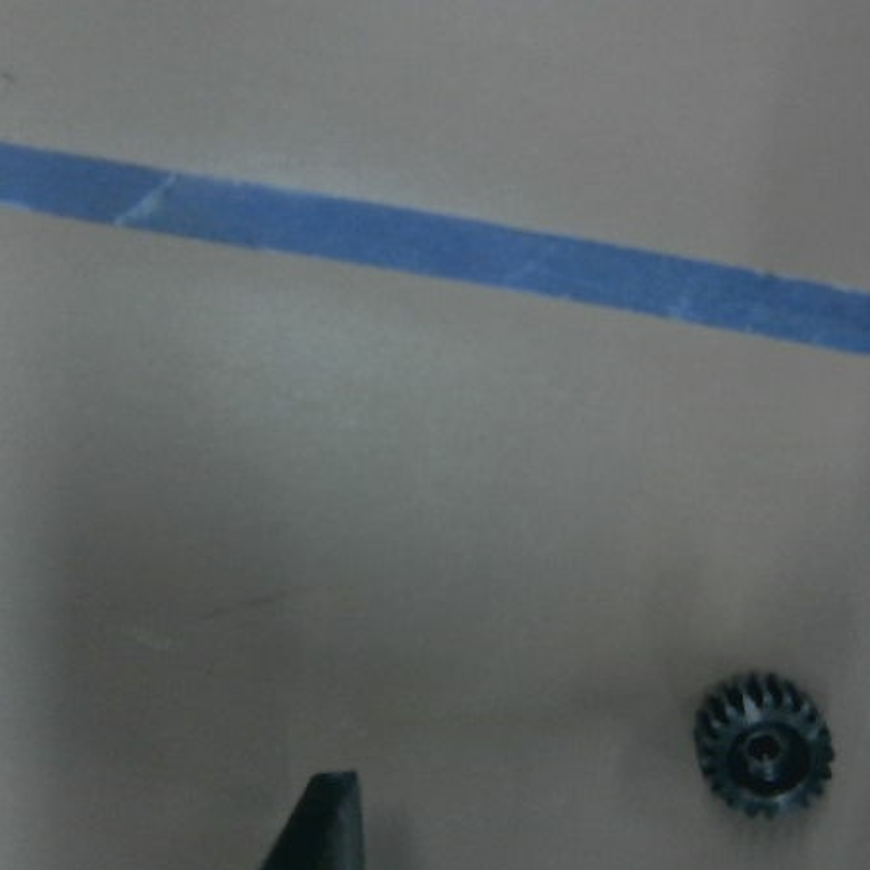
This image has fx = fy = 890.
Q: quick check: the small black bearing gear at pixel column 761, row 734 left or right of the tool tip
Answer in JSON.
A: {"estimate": "right"}
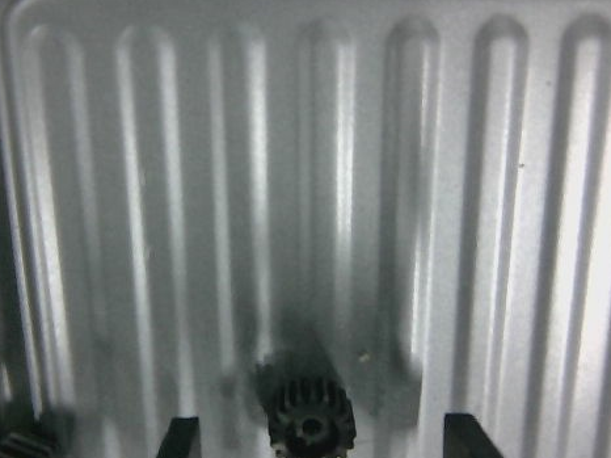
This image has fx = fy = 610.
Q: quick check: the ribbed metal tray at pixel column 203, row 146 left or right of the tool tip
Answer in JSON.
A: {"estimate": "left"}
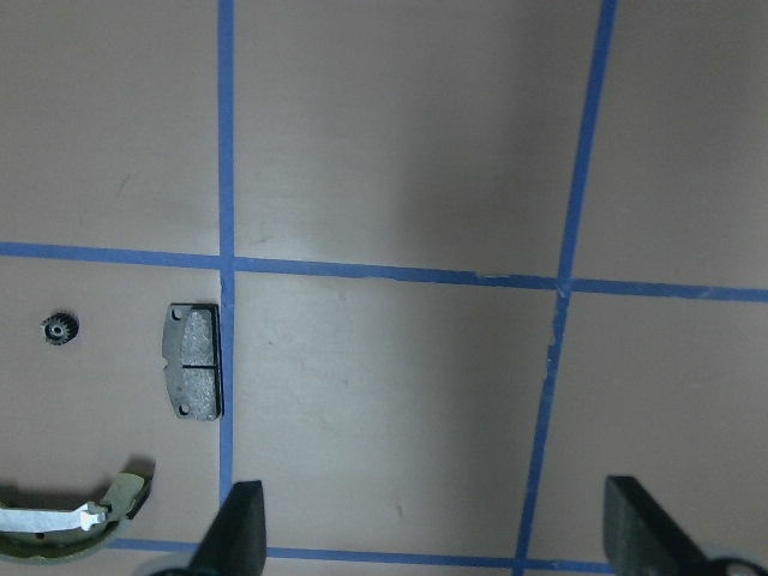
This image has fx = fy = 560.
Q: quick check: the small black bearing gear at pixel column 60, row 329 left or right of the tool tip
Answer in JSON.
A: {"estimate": "left"}
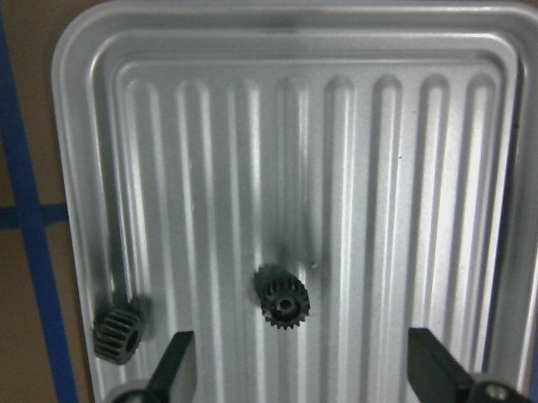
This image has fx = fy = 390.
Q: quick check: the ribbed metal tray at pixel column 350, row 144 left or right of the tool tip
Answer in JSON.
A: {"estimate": "right"}
